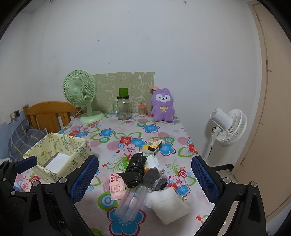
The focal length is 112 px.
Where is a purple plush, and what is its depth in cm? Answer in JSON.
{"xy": [162, 105], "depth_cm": 63.6}
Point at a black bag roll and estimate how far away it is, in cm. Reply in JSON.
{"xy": [135, 170], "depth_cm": 26.0}
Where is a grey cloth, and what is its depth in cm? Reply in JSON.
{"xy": [154, 178], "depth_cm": 24.5}
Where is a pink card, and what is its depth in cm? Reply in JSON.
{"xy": [117, 187], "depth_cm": 25.1}
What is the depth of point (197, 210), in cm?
18.5
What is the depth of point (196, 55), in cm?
60.0
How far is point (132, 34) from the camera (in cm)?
55.5
